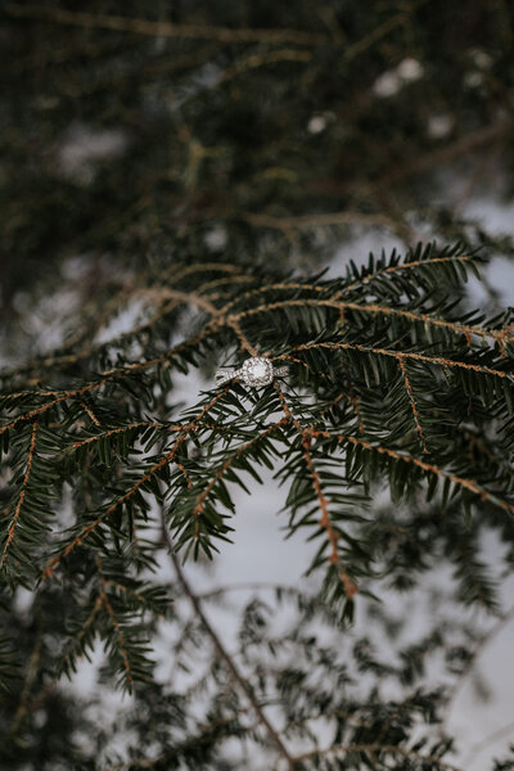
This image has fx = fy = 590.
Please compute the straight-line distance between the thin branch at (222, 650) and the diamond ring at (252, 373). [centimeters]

Approx. 11.5 centimeters

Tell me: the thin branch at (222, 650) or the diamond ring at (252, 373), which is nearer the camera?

The diamond ring

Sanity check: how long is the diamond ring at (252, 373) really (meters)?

Approx. 0.019 meters

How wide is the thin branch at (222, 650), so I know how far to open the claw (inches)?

Approx. 0.1 inches

